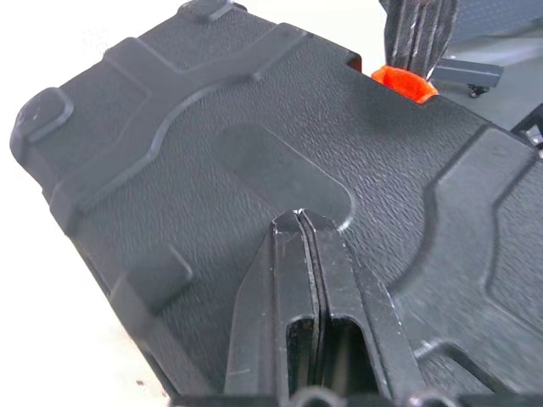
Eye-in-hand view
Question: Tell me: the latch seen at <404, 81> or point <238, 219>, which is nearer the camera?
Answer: Point <238, 219>

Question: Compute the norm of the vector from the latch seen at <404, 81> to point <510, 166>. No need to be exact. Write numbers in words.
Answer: Six centimetres

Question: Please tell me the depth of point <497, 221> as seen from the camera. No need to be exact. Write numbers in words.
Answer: Eleven centimetres

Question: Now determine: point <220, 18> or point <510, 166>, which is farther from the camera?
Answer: Point <220, 18>

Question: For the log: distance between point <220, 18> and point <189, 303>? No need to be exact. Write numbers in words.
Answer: Sixteen centimetres

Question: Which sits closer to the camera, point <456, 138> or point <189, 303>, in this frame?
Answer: Point <189, 303>

